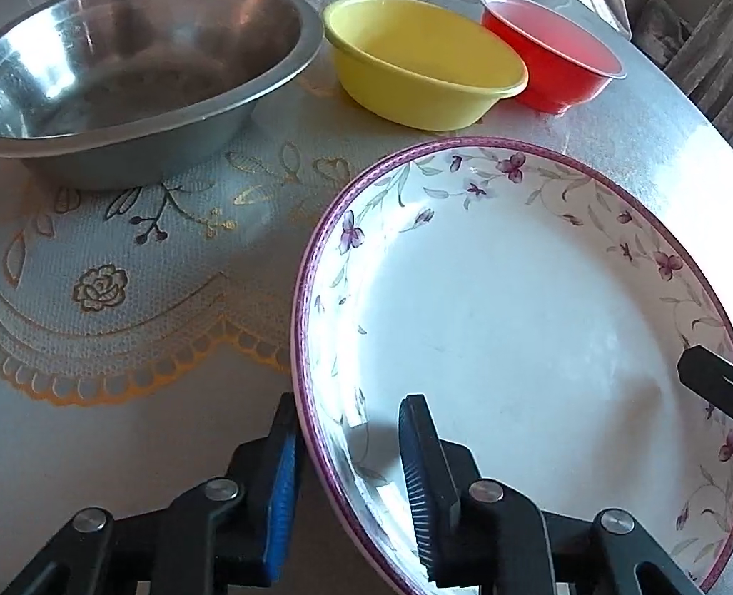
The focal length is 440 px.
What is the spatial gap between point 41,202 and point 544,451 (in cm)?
22.2

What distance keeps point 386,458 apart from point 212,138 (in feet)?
0.424

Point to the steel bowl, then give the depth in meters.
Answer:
[133,72], 0.179 meters

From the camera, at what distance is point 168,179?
165 mm

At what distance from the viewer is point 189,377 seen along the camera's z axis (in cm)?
12.8

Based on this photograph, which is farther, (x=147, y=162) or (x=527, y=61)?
(x=527, y=61)

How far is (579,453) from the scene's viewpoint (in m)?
0.142

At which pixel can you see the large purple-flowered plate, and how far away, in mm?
(519,336), 161 mm

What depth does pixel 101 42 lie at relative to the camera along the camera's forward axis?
16.4 centimetres

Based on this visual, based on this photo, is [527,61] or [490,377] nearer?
[490,377]

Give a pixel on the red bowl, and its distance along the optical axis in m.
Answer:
[554, 54], 0.210 m

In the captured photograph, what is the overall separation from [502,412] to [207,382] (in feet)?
0.324

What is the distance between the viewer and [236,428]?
0.123 metres

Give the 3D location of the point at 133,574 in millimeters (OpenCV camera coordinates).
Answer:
(-43, 52, 61)

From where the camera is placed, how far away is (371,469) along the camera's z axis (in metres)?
0.119

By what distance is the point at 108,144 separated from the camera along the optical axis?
0.343ft

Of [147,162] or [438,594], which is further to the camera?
[147,162]

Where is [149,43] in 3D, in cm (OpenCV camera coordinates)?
(-11.0, -13.0, 17.6)

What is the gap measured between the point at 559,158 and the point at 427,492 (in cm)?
17.5

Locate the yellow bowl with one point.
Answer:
(419,61)

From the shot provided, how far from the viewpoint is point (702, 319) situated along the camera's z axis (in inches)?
6.91
